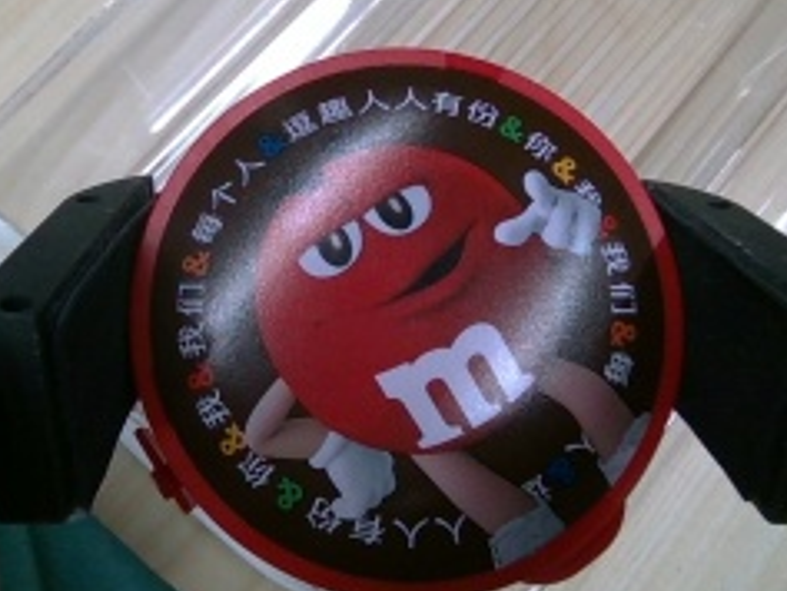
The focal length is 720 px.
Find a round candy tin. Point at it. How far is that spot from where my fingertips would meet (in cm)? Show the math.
Where the fingertips would meet: pixel (413, 242), depth ≈ 11.2 cm
Round candy tin: pixel (410, 293), depth ≈ 8.1 cm
Forward = object depth - fingertip depth = 8.1 - 11.2 = -3.1 cm
Right of the fingertips ≈ -0.3 cm
Down from the fingertips ≈ 0.5 cm
Distance = sqrt(forward^2 + right^2 + down^2) = sqrt((-3.1)^2 + (-0.3)^2 + 0.5^2) = 3.2 cm
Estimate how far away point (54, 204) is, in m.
0.244
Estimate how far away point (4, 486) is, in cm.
7.2
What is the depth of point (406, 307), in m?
0.081
